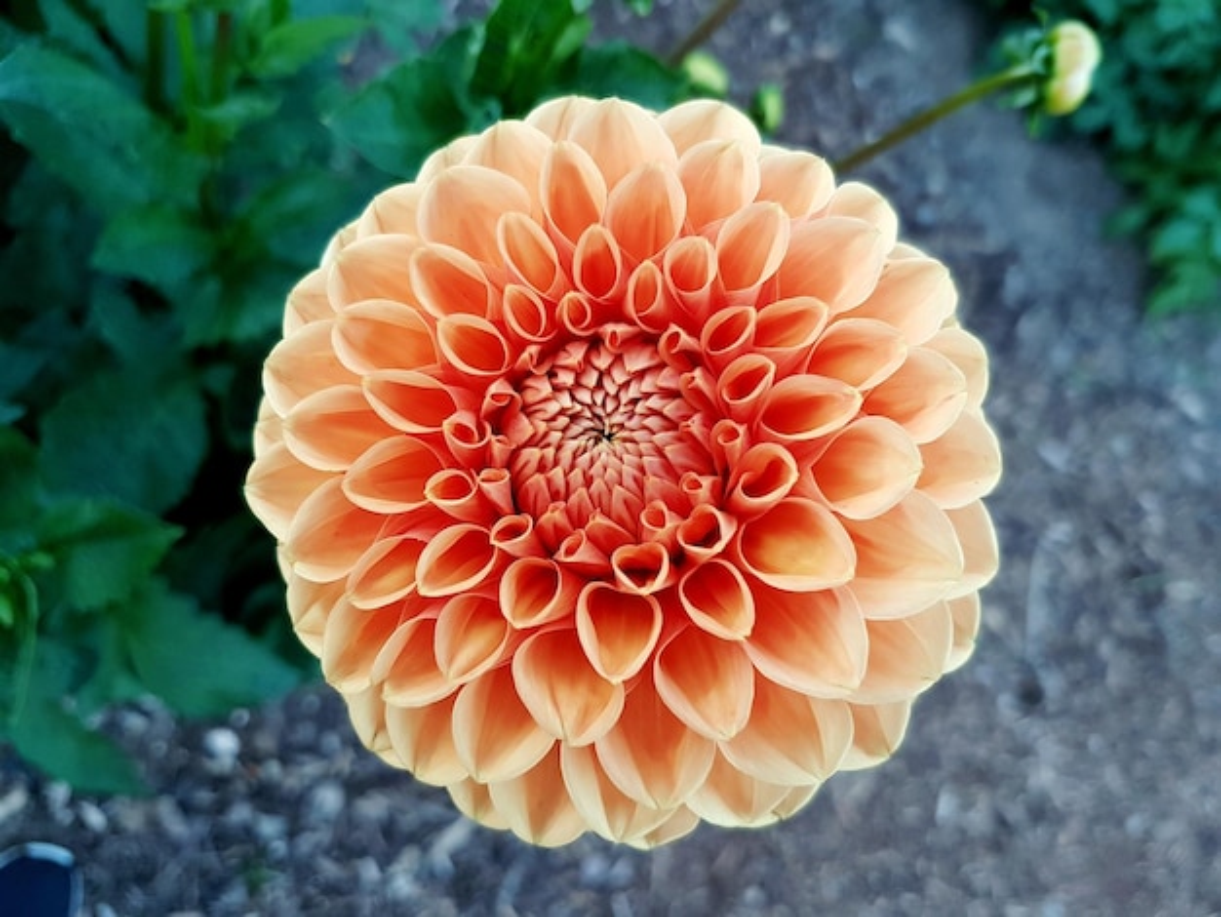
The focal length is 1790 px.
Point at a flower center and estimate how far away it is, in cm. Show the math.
Pixel: (603, 445)
Opposite edges: (597, 551), (611, 344)
Span in the image = √((611 - 597)² + (551 - 344)²) = 207 px
Real span ≈ 3.0 cm
Depth = focal length × real span / span in the image = 1790 × 3.0 / 207 = 25.9 cm
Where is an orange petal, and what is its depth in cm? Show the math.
Pixel: (790, 738)
Opposite edges: (720, 746), (851, 730)
Span in the image = √((851 - 720)² + (746 - 730)²) = 132 px
Real span ≈ 1.9 cm
Depth = focal length × real span / span in the image = 1790 × 1.9 / 132 = 25.8 cm
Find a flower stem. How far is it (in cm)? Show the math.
Pixel: (937, 114)
Opposite edges: (835, 168), (1028, 67)
Span in the image = √((1028 - 835)² + (168 - 67)²) = 218 px
Real span ≈ 4.6 cm
Depth = focal length × real span / span in the image = 1790 × 4.6 / 218 = 37.8 cm
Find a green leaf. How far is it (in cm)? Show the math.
Pixel: (199, 656)
Opposite edges: (121, 613), (279, 695)
Span in the image = √((279 - 121)² + (695 - 613)²) = 178 px
Real span ≈ 3.4 cm
Depth = focal length × real span / span in the image = 1790 × 3.4 / 178 = 34.2 cm
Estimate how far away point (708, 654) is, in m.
0.26
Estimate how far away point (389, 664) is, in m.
0.25
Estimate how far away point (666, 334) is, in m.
0.26
